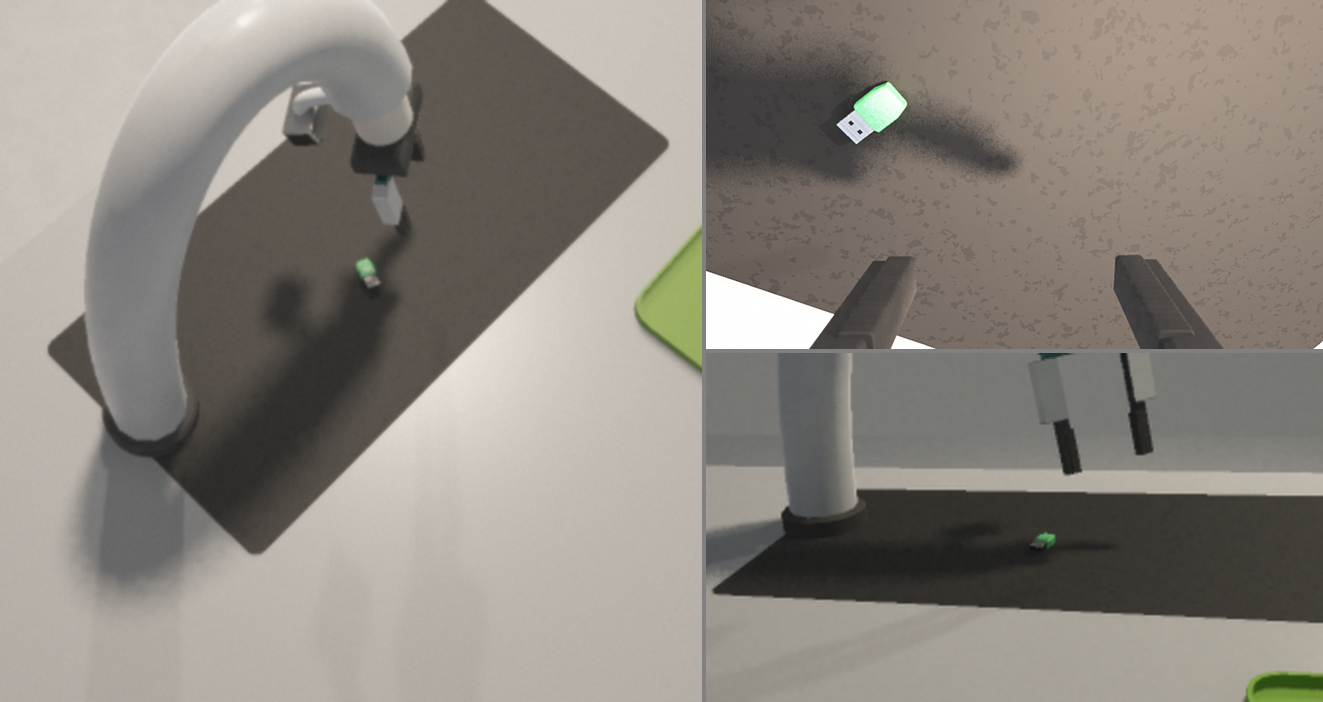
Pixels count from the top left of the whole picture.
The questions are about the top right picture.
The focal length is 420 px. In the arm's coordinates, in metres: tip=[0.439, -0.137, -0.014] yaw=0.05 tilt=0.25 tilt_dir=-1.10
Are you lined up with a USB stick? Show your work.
USB stick: at (873, 112)
Spot straight below the gripper: (997, 163)
Gap right in the image ≈ -0.054 m
Gap up in the image ≈ 0.032 m
Image right, in the arm's axes = (cos(yaw), sin(yaw)) = (cos(0.05), sin(0.05)) = (0.999, 0.050)
Image up, in the arm's axes = (-sin(yaw), cos(yaw)) = (-0.050, 0.999)
Move = gap right * image right + gap up * image up = -0.054 * (0.999, 0.050) + 0.032 * (-0.050, 0.999) = (-0.056, 0.029) m
New position = tip + move = (0.439, -0.137) + (-0.056, 0.029) = (0.383, -0.108) m
Length of the move = sqrt((-0.056)^2 + 0.029^2) = 0.063 m
Lined up (within 0.02 m)? 0.063 >= 0.02, so no
